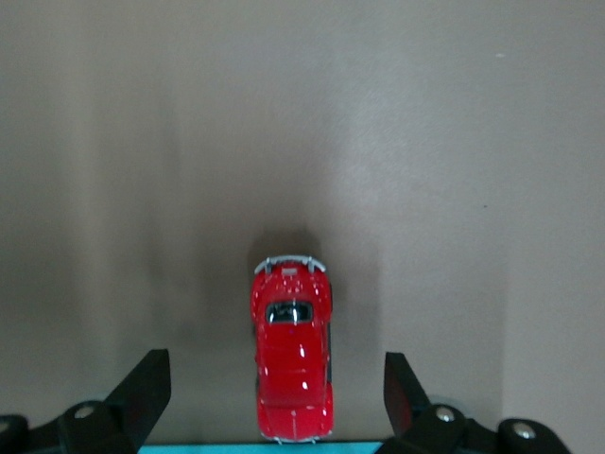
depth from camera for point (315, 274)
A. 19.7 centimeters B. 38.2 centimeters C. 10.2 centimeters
A
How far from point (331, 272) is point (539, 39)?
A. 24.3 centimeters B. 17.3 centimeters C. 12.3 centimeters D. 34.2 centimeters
B
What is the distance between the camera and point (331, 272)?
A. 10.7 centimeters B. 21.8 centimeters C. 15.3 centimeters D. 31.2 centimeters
B
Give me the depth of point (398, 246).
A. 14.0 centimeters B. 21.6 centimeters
B
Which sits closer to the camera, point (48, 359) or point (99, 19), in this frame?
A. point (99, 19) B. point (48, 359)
A
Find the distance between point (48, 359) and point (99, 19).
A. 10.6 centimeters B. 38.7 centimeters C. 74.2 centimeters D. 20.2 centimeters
D
